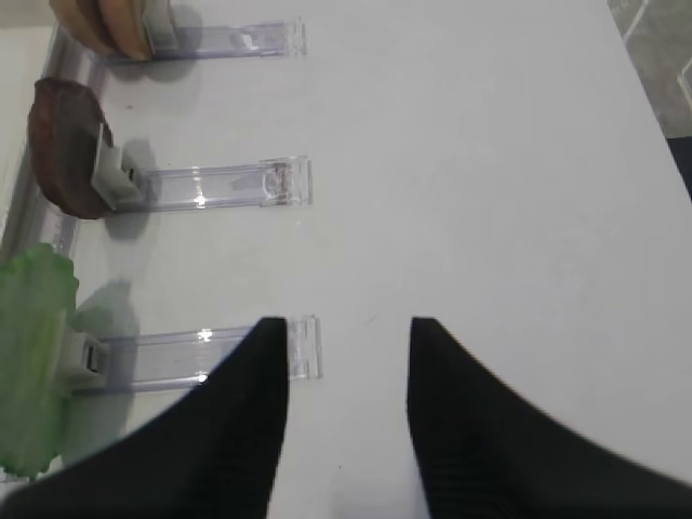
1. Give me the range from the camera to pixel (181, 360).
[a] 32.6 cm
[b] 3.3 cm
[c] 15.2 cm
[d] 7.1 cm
[a]
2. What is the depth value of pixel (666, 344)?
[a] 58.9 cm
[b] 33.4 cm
[b]
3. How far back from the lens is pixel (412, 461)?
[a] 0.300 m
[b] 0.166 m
[a]
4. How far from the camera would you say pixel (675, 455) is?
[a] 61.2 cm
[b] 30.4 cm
[b]
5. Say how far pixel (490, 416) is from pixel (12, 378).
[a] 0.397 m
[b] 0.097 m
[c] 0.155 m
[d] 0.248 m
[d]
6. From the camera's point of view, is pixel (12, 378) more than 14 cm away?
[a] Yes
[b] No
[a]
